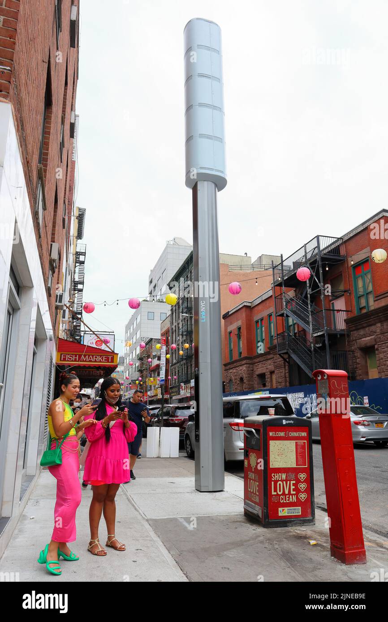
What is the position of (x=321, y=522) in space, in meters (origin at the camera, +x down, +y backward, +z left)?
(2.81, -6.00, -1.70)

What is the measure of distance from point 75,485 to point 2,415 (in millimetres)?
1404

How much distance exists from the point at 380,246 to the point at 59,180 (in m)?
16.4

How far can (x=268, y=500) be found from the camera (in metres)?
5.66

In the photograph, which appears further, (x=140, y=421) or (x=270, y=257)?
(x=270, y=257)

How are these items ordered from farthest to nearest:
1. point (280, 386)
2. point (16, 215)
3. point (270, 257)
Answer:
1. point (270, 257)
2. point (280, 386)
3. point (16, 215)

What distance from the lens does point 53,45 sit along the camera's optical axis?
23.9 ft

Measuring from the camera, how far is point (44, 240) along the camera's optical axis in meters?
7.98

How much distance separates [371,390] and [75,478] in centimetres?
1873

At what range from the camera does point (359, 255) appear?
23641 mm

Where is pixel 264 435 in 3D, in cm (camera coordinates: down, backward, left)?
(159, -575, -90)

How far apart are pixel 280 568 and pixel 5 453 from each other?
3.11 metres

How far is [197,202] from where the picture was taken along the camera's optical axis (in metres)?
9.16

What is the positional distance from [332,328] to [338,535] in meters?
21.6

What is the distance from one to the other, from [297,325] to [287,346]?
208 centimetres

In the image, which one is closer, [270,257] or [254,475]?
[254,475]

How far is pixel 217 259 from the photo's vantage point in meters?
9.06

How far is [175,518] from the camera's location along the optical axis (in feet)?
20.2

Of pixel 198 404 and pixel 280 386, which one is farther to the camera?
pixel 280 386

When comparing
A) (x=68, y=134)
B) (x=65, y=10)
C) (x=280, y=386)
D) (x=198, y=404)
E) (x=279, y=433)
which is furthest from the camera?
(x=280, y=386)

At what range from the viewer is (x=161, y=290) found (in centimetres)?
7656

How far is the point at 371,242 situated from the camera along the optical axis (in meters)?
22.6

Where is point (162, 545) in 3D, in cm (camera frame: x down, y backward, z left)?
(254, -491, 34)
